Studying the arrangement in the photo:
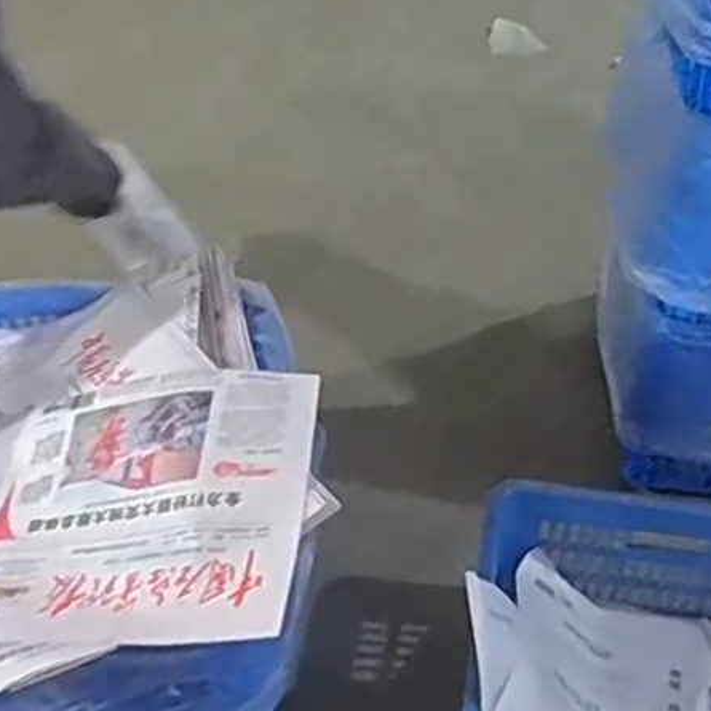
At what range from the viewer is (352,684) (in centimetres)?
106.3

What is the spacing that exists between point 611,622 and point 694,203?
1.535ft

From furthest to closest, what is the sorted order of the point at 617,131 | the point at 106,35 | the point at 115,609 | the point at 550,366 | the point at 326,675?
the point at 106,35, the point at 550,366, the point at 617,131, the point at 326,675, the point at 115,609

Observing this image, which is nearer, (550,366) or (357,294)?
(550,366)

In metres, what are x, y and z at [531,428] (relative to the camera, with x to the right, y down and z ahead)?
(0.264, 0.110, 1.458)

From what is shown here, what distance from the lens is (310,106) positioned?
2060 millimetres

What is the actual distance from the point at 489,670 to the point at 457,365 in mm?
659

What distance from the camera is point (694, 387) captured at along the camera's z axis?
112.5 cm

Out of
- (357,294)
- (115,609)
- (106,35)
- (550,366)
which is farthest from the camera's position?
(106,35)

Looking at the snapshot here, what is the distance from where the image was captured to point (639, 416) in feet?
3.944

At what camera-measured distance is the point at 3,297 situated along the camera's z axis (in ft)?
3.821

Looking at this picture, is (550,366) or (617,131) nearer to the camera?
(617,131)

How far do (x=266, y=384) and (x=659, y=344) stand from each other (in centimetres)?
46.7

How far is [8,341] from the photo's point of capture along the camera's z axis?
1132 mm

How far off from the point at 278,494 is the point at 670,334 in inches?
19.63

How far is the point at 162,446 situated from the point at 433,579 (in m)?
0.394

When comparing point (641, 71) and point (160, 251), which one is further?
point (160, 251)

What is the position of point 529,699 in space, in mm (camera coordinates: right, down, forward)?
(159, 309, 897)

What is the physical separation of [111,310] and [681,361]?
2.077 feet

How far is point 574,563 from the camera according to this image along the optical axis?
3.597ft

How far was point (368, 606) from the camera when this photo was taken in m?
1.100

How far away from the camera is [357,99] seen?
205.9 cm

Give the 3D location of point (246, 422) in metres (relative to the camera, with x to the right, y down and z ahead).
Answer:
(-0.094, 0.059, 0.923)
